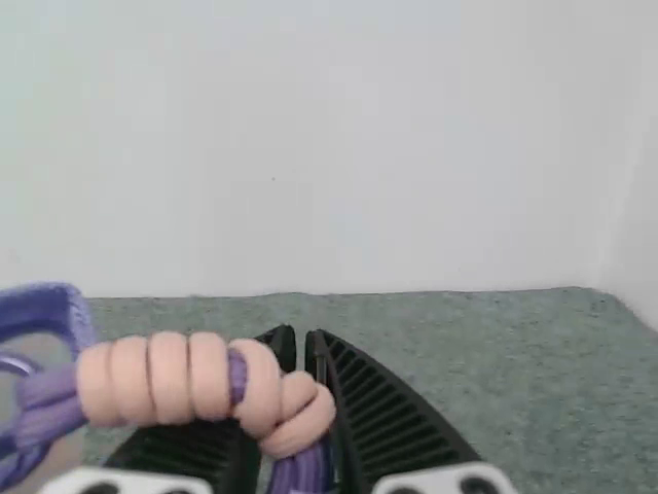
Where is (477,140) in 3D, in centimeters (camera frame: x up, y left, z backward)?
(11.4, -14.7, -49.4)

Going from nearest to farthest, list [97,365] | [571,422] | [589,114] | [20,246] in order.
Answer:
[97,365], [571,422], [20,246], [589,114]

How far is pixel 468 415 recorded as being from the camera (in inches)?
14.29

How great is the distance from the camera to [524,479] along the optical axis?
1.022ft

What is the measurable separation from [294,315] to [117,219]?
193mm

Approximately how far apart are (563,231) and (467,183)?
0.503ft

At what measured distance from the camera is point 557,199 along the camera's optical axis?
547 mm

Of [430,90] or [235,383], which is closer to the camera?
[235,383]

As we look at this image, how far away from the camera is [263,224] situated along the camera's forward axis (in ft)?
1.581

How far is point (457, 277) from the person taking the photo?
0.567m

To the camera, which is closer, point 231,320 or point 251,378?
point 251,378

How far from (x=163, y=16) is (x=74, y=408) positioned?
0.387 meters

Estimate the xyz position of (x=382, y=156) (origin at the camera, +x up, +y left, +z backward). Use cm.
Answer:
(9.4, -4.5, -48.1)

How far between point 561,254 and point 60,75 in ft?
1.869

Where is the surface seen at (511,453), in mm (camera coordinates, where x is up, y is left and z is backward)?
(-146, -122, -332)

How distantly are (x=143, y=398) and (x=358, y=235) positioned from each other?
438 millimetres

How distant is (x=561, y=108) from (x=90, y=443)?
0.524 m

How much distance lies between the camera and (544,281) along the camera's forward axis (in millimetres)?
596

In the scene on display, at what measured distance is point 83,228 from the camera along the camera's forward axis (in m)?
0.438

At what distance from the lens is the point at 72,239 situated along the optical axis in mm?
439

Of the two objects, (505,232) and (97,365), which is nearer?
(97,365)

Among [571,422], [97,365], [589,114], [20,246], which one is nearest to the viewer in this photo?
[97,365]

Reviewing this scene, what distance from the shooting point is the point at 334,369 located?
0.111 metres
